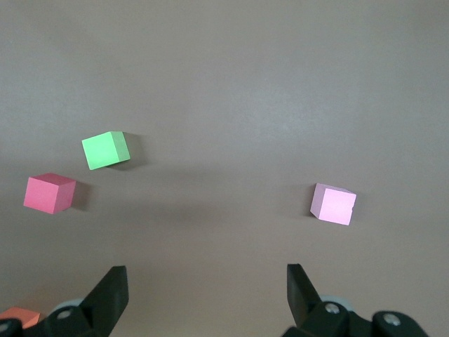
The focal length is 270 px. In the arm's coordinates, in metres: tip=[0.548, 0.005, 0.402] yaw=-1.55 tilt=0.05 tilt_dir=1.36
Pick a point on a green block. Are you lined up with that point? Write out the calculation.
Green block: at (105, 149)
Spot straight below the gripper: (228, 177)
Error right in the picture: about -0.228 m
Error up in the picture: about 0.064 m
Picture right, in the arm's axes = (cos(yaw), sin(yaw)) = (cos(-1.55), sin(-1.55)) = (0.021, -1.000)
Picture up, in the arm's axes = (-sin(yaw), cos(yaw)) = (1.000, 0.021)
Move = error right * picture right + error up * picture up = -0.228 * (0.021, -1.000) + 0.064 * (1.000, 0.021) = (0.059, 0.229) m
New position = tip + move = (0.548, 0.005) + (0.059, 0.229) = (0.607, 0.234) m
Distance to move = sqrt(0.059^2 + 0.229^2) = 0.236 m
Lined up (within 0.02 m)? 0.236 >= 0.02, so no
